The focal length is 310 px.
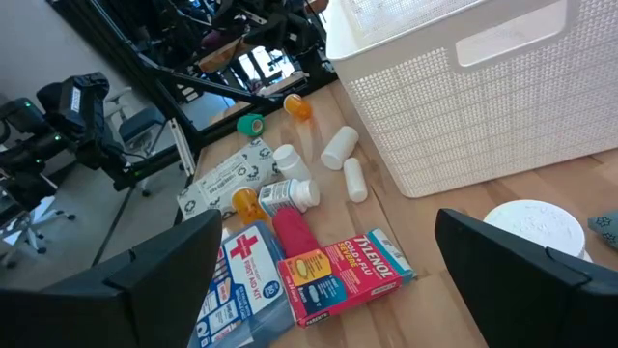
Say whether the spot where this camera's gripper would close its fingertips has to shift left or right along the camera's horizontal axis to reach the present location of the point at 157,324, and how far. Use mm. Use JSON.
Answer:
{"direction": "left", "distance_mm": 44}

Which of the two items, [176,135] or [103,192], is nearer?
[176,135]

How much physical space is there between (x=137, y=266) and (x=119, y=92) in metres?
3.443

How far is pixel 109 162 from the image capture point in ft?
2.697

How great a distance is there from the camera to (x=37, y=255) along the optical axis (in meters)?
2.908

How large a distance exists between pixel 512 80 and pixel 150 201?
9.431ft

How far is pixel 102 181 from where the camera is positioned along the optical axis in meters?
3.538

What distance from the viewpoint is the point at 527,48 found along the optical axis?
0.259 metres

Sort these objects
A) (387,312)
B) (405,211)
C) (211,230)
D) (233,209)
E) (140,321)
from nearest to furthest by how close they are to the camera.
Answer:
1. (140,321)
2. (211,230)
3. (387,312)
4. (405,211)
5. (233,209)

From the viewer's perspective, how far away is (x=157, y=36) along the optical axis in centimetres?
208.4

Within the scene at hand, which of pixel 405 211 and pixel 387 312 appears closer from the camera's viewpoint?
pixel 387 312

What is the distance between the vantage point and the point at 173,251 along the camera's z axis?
0.074m

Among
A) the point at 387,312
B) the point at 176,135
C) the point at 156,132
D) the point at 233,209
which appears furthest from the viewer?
the point at 156,132

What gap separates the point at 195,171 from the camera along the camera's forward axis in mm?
754

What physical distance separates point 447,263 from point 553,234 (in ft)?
0.407

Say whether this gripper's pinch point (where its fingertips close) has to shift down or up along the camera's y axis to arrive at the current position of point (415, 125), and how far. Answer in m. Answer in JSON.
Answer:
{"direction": "up", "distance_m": 0.067}

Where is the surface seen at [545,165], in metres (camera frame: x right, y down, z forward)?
(0.270, -0.008, 0.355)

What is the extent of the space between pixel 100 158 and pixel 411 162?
0.779m

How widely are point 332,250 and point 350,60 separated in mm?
198

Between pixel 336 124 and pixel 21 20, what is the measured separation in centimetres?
384.5

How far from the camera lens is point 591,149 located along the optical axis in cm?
33.4

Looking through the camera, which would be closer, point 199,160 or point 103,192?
point 199,160

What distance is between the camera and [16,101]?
0.654 metres

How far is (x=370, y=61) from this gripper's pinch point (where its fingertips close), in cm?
20.5

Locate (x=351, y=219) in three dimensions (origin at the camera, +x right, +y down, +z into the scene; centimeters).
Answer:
(5.9, 6.3, 42.8)

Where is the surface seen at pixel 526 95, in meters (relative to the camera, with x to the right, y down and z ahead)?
(0.204, -0.073, 0.291)

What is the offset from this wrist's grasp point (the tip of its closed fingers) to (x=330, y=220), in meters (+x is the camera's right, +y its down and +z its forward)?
(0.021, 0.048, 0.335)
